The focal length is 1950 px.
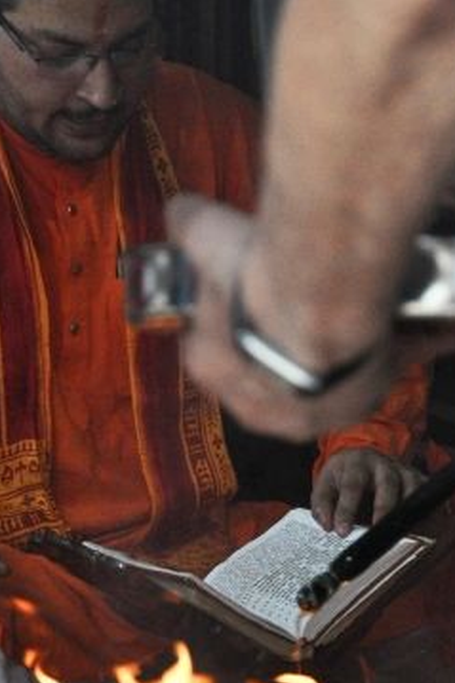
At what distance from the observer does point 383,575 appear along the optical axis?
155 inches

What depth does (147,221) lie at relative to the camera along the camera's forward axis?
4.85 meters

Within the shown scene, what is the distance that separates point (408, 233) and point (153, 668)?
3.14 m

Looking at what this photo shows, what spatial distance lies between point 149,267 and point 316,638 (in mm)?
2733

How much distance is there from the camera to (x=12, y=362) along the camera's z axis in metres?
4.60

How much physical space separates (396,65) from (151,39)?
11.3ft

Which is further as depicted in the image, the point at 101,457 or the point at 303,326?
the point at 101,457

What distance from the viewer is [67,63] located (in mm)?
4491

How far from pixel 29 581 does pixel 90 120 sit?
1.10 m

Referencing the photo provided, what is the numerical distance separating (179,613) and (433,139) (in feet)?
10.1

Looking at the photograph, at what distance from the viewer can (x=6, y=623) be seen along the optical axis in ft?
13.6

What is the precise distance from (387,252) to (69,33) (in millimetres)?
3373

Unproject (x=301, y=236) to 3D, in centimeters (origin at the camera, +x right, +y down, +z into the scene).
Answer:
(4, -6, 118)

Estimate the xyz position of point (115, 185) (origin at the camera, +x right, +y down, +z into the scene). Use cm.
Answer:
(-28, -38, 481)

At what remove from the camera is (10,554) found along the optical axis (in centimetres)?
422

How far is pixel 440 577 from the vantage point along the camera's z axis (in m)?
4.76

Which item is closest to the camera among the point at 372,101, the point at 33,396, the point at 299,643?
the point at 372,101

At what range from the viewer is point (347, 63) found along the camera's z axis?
44.3 inches

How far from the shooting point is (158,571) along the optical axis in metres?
3.84

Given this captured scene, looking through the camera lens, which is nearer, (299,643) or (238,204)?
(299,643)

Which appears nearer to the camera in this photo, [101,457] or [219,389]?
[219,389]

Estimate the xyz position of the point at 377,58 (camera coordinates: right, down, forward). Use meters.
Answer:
(0.08, -0.16, 1.11)

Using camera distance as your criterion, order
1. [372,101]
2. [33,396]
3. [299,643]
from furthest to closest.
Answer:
[33,396] → [299,643] → [372,101]
